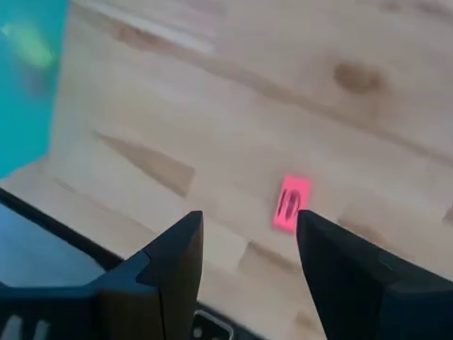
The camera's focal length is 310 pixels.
how long is the thing, the pink eraser at (295, 192)
Tell me briefly. Answer: About 4.8 centimeters.
The pink eraser at (295, 192): how wide? Tell me briefly. Answer: Probably around 2.3 centimeters.
